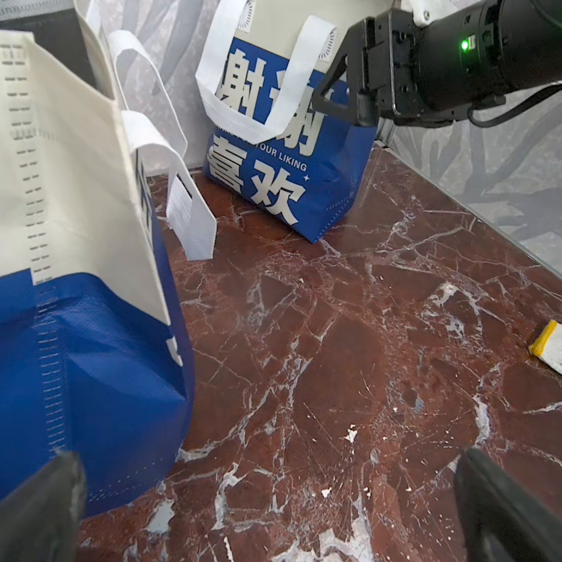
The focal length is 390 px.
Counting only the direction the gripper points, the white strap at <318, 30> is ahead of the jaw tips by 13.3 inches.
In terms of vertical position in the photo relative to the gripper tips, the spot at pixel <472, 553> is further down.
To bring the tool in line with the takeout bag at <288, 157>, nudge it right.
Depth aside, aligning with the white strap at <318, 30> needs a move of 1.8 inches right and 3.9 inches up.
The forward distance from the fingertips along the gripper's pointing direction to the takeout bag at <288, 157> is 13.7 inches.
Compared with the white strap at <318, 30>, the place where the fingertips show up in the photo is lower.
